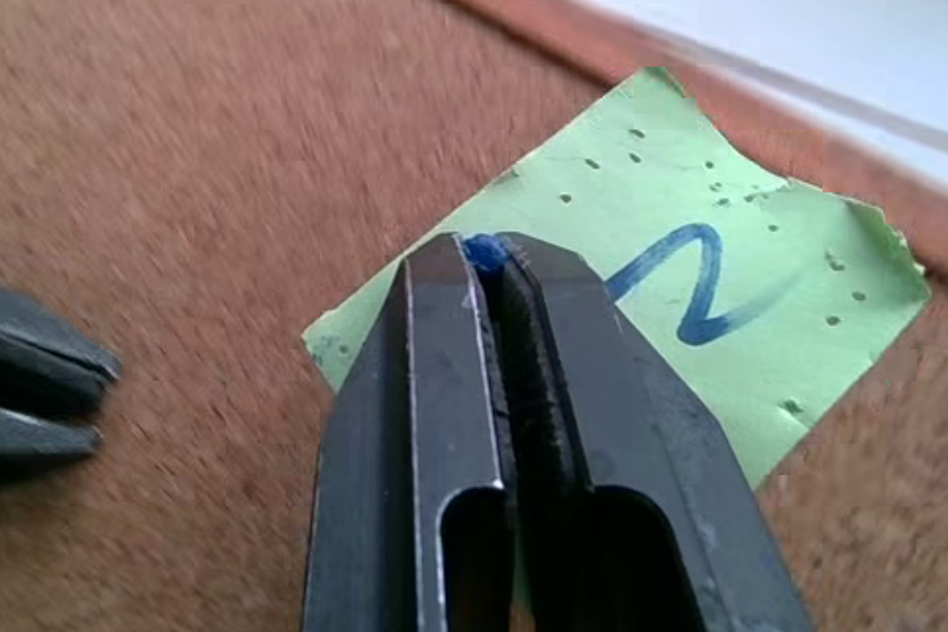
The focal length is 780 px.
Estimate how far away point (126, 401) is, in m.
0.136
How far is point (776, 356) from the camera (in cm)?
10.2
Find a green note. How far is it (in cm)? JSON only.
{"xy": [821, 283], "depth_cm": 10.0}
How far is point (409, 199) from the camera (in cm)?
15.5
